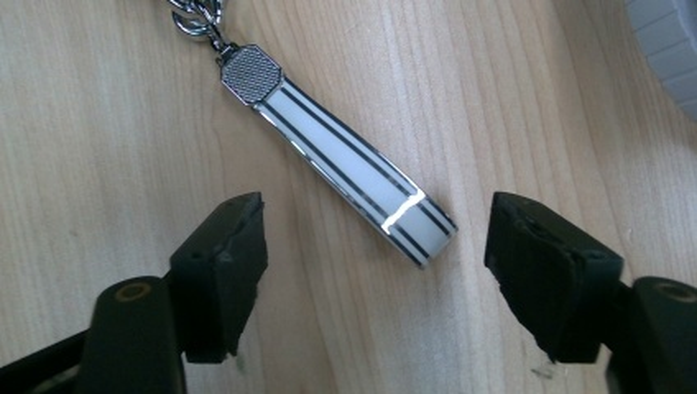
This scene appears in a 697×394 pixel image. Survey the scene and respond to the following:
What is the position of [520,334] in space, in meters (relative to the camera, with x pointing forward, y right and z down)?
(0.127, 0.062, 0.049)

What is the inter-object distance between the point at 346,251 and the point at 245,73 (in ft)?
0.221

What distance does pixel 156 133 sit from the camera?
0.388ft

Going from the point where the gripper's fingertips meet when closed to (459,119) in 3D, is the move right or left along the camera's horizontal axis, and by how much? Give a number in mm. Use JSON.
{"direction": "right", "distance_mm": 30}

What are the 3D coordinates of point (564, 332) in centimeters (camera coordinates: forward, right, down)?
(6.9, 4.2, 2.6)

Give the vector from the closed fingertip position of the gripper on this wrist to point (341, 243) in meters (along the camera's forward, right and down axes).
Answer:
(0.010, -0.011, 0.010)

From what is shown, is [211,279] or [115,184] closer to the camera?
[211,279]

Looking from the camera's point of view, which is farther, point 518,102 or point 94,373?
point 518,102

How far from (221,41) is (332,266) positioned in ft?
0.276

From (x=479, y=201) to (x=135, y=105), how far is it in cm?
12.1

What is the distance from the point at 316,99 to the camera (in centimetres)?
12.2

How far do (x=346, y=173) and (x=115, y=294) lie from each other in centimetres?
6.7

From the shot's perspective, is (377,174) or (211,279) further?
(377,174)

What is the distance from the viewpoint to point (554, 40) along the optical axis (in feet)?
0.415

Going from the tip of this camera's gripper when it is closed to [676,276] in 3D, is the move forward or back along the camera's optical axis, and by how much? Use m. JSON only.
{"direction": "forward", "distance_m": 0.018}

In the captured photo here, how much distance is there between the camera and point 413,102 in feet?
0.406

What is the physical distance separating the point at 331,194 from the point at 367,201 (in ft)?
0.056

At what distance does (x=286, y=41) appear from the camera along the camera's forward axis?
0.121 meters

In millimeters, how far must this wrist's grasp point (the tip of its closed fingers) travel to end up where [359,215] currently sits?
12

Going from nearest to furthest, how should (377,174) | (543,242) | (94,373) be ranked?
1. (94,373)
2. (543,242)
3. (377,174)

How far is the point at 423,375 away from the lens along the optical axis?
12.5 cm

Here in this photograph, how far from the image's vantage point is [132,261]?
4.66 inches

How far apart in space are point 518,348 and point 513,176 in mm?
62

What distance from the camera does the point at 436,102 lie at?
0.408 ft

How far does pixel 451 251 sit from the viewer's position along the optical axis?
0.411 ft

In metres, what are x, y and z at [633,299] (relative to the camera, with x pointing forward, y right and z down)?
(0.063, 0.051, 0.018)

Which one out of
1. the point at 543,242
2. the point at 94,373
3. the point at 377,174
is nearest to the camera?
the point at 94,373
